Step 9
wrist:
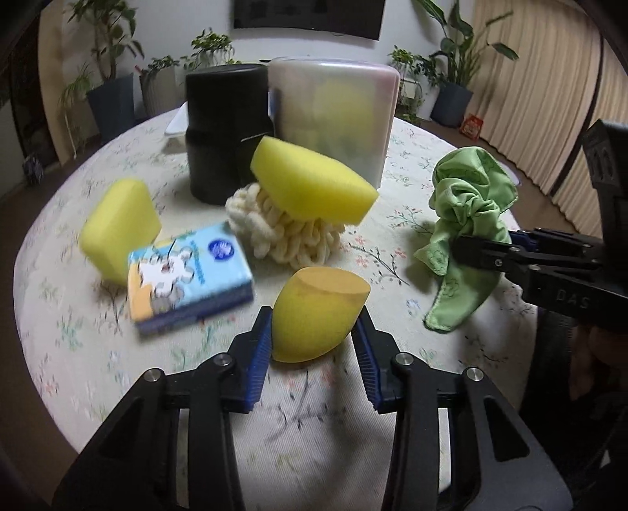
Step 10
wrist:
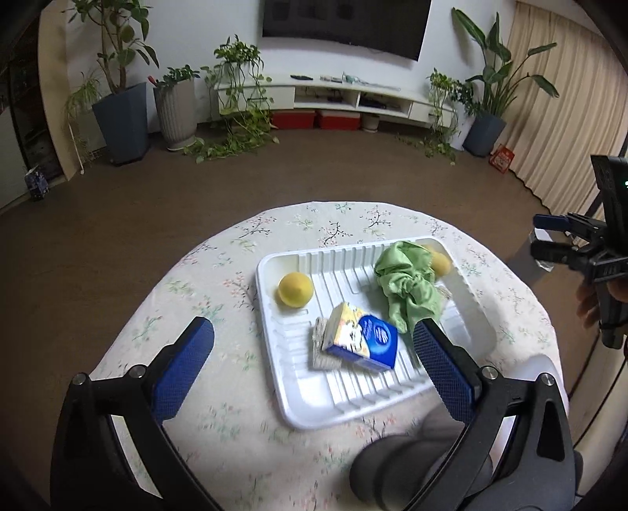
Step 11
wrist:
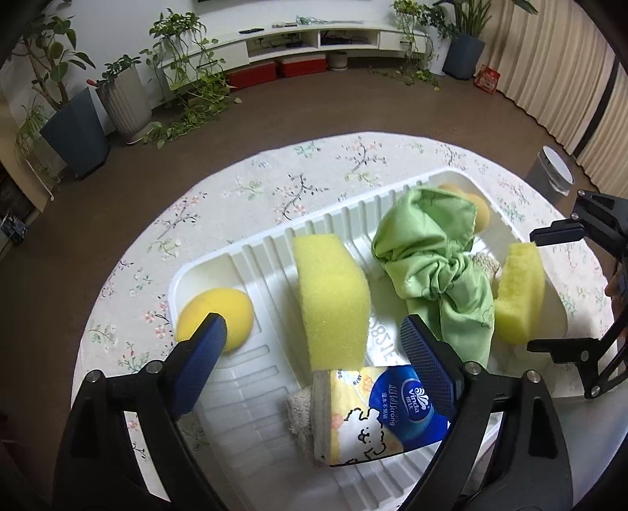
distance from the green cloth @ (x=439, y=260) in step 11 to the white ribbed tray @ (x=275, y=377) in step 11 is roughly 12.5 cm
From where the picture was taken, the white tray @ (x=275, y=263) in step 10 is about 28.7 cm away.
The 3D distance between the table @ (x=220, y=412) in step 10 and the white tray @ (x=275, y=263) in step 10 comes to 18.2 cm.
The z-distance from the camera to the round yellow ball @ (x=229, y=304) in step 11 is 13.8 cm.
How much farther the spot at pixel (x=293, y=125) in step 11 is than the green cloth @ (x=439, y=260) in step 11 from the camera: 95.6 cm.
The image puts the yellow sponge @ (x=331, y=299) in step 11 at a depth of 9.1 cm.
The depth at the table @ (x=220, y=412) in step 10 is 18.7 cm.
